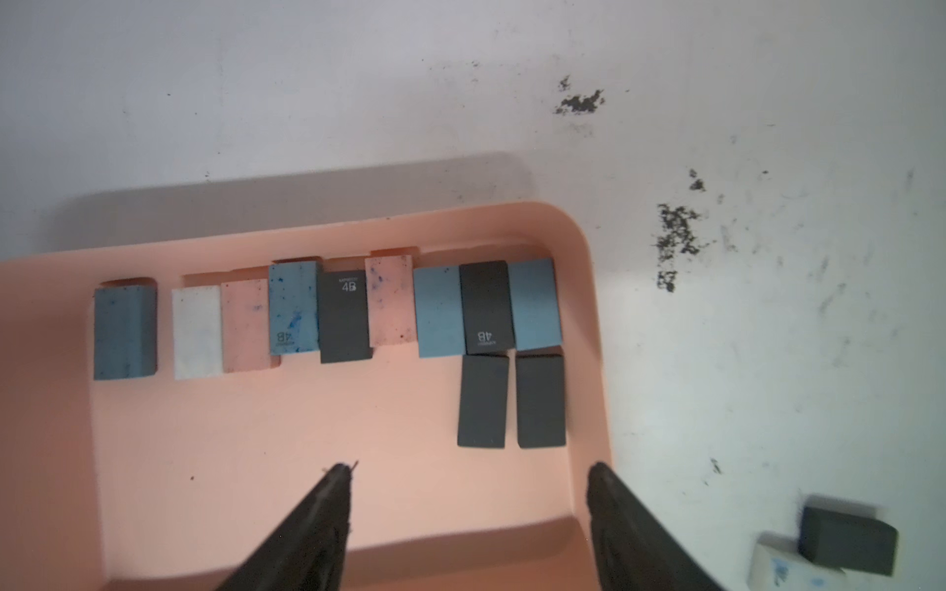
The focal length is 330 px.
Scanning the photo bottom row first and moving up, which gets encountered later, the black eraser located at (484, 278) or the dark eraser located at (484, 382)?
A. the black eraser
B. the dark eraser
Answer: A.
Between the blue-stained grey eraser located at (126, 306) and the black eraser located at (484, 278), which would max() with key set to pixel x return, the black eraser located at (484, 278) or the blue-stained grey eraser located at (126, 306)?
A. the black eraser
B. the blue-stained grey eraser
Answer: A.
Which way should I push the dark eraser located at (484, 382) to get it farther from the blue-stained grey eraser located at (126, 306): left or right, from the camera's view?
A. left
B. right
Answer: B.
